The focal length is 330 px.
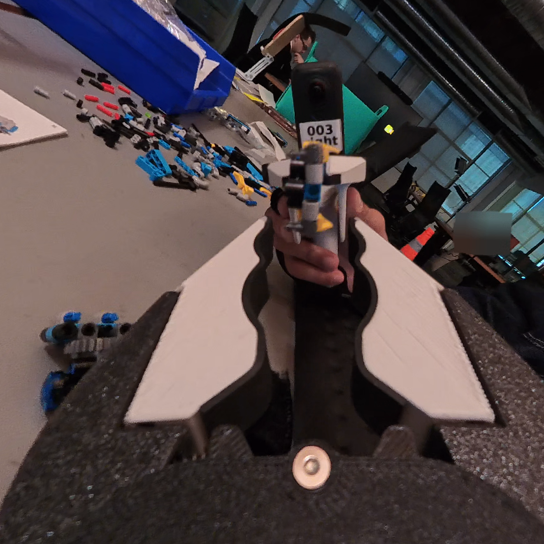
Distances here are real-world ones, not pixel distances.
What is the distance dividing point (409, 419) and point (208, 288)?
6.1cm

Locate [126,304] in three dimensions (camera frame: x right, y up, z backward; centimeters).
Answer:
(-8.8, -1.9, -22.3)

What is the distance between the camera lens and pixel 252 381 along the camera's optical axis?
0.07 metres

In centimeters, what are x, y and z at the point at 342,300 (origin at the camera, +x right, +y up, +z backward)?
(7.9, -3.0, -35.9)

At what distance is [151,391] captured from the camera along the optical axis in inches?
2.84

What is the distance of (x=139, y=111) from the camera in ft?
1.51

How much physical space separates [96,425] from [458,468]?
6.4cm

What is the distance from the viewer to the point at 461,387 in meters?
0.07

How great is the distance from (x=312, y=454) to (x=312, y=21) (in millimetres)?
1818

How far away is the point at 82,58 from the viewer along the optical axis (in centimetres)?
47.9

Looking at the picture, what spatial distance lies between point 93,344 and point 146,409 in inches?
4.09

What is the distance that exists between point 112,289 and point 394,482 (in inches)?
8.35

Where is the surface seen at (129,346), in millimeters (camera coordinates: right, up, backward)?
(-32, -17, -83)

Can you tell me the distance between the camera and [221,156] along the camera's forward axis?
52.4 cm

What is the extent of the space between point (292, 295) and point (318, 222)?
0.21m

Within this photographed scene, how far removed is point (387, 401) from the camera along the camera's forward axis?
0.07 metres

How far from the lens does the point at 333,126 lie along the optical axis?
0.973 feet

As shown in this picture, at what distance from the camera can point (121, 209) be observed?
29.0cm
